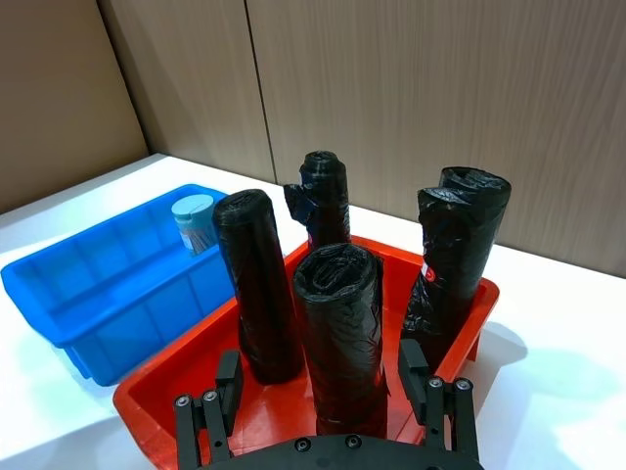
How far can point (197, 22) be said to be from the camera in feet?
2.01

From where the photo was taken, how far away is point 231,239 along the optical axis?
254mm

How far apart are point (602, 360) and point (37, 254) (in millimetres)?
557

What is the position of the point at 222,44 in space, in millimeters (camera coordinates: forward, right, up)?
(602, -139, 301)

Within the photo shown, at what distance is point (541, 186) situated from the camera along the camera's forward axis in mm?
405

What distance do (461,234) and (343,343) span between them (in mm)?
120

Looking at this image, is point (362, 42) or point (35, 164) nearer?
point (362, 42)

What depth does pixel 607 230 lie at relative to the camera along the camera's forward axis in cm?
38.5

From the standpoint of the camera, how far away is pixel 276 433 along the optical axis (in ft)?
0.96

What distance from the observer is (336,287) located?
0.597 feet

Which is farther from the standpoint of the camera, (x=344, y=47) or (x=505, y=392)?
(x=344, y=47)

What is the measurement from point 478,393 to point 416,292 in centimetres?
9.6

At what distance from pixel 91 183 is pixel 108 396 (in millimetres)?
581

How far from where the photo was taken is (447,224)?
257 mm

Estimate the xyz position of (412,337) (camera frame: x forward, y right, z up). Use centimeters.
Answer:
(30.6, 8.1, -8.1)

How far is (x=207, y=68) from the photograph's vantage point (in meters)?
0.65

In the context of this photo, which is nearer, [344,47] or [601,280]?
[601,280]

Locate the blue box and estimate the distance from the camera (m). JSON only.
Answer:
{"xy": [78, 294], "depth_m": 0.456}
